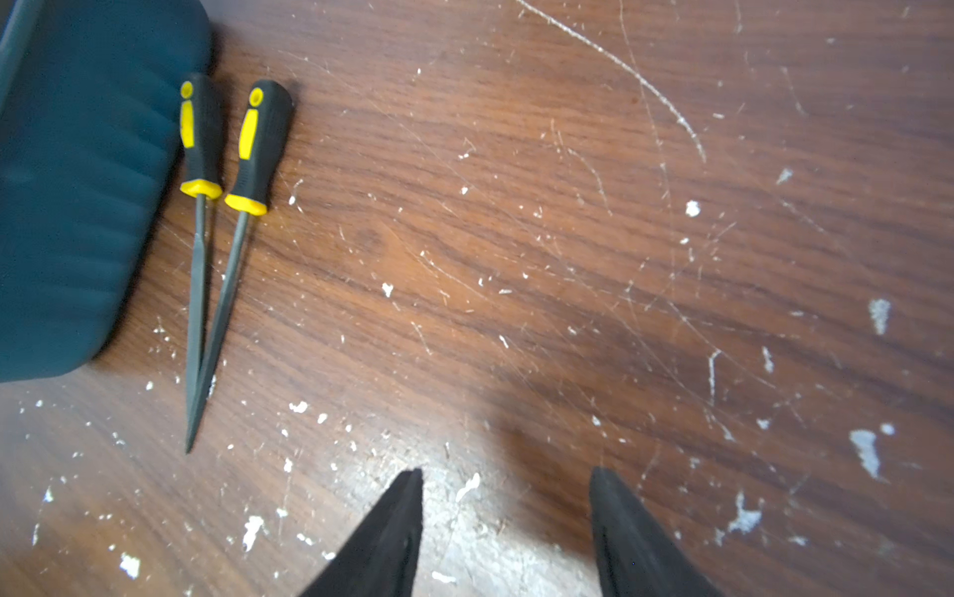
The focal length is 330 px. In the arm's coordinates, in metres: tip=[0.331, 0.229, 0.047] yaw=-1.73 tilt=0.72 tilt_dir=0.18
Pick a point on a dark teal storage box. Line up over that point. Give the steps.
Dark teal storage box: pixel (97, 60)
Where the gripper would land: (526, 467)
Error right in the image ≈ -0.185 m
Error up in the image ≈ 0.161 m
Image right, in the arm's axes = (cos(yaw), sin(yaw)) = (cos(-1.73), sin(-1.73)) = (-0.159, -0.987)
Image up, in the arm's axes = (-sin(yaw), cos(yaw)) = (0.987, -0.159)
Move = error right × image right + error up × image up = -0.185 × (-0.159, -0.987) + 0.161 × (0.987, -0.159) = (0.188, 0.157) m
New position = tip + move = (0.331, 0.229) + (0.188, 0.157) = (0.519, 0.386) m
Length of the move = √(0.188² + 0.157²) = 0.245 m
Lined up before the move (within 0.02 m)? 0.245 ≥ 0.02, so no
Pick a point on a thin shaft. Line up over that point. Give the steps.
Thin shaft: pixel (220, 322)
Where the gripper would land: (526, 467)
Error right in the image ≈ -0.160 m
Error up in the image ≈ 0.055 m
Image right, in the arm's axes = (cos(yaw), sin(yaw)) = (cos(-1.73), sin(-1.73)) = (-0.159, -0.987)
Image up, in the arm's axes = (-sin(yaw), cos(yaw)) = (0.987, -0.159)
Move = error right × image right + error up × image up = -0.160 × (-0.159, -0.987) + 0.055 × (0.987, -0.159) = (0.080, 0.149) m
New position = tip + move = (0.331, 0.229) + (0.080, 0.149) = (0.411, 0.378) m
Length of the move = √(0.080² + 0.149²) = 0.169 m
Lined up before the move (within 0.02 m)? 0.169 ≥ 0.02, so no
